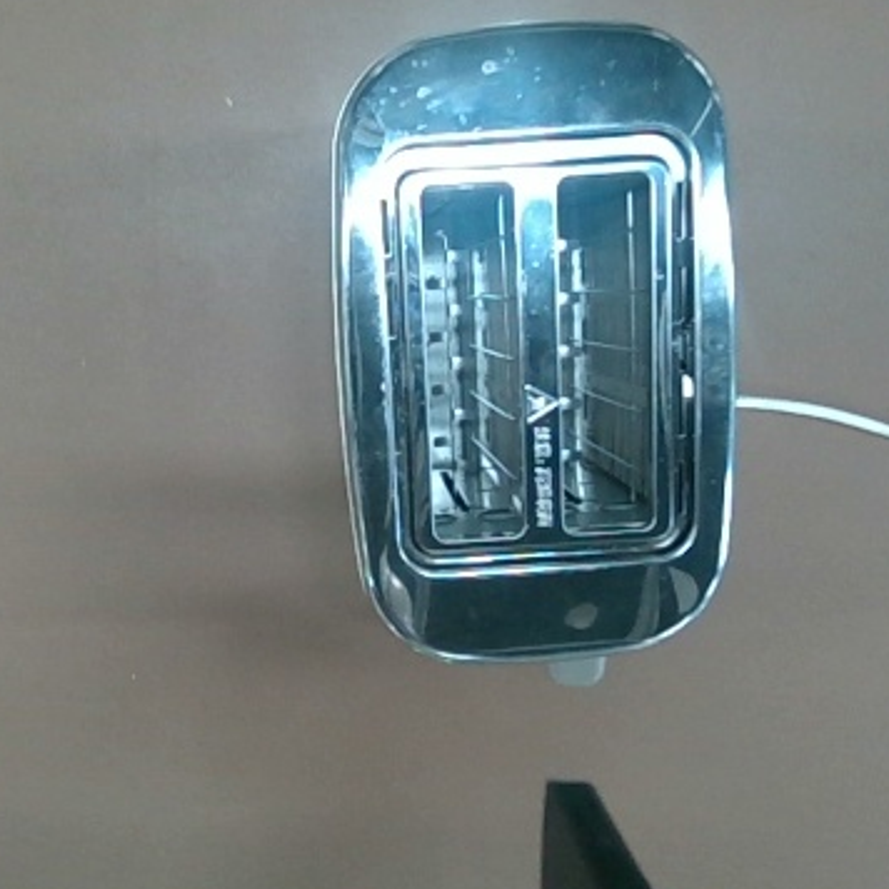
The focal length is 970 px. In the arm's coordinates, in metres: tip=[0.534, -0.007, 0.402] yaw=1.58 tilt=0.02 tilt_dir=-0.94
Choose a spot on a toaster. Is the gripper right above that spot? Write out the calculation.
Toaster: at (538, 345)
Going straight down, the gripper lands at: (317, 463)
Gap right in the picture ~ 0.091 m
Gap up in the picture ~ 0.072 m
Picture right, in the arm's axes = (cos(yaw), sin(yaw)) = (cos(1.58), sin(1.58)) = (-0.009, 1.000)
Picture up, in the arm's axes = (-sin(yaw), cos(yaw)) = (-1.000, -0.009)
Move = gap right * picture right + gap up * picture up = 0.091 * (-0.009, 1.000) + 0.072 * (-1.000, -0.009) = (-0.073, 0.090) m
New position = tip + move = (0.534, -0.007) + (-0.073, 0.090) = (0.461, 0.083) m
Length of the move = sqrt((-0.073)**2 + 0.090**2) = 0.116 m
Lined up (within 0.02 m)? 0.116 >= 0.02, so no
